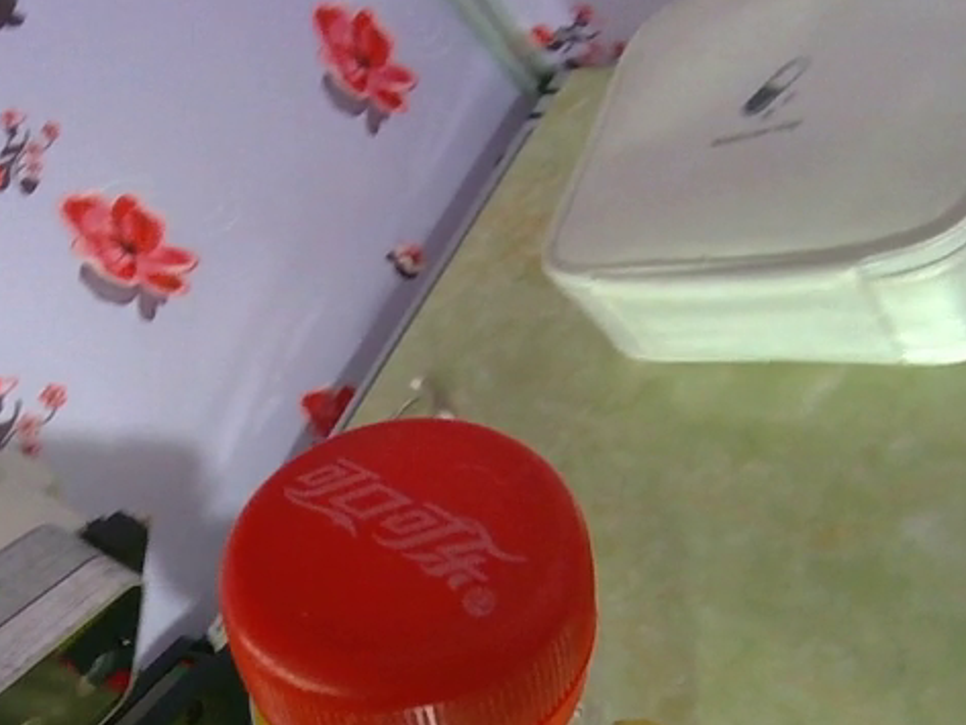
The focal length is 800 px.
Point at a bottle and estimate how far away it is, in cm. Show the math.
Pixel: (409, 607)
Endpoints: (256, 716), (587, 671)
Apparent size = sqrt((587 - 256)**2 + (716 - 671)**2) = 334 px
Physical size ~ 2.8 cm
Distance from the camera = focal length * physical size / apparent size = 800 * 2.8 / 334 = 6.7 cm
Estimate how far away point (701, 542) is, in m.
0.45
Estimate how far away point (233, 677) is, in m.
0.21
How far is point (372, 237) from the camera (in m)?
0.79
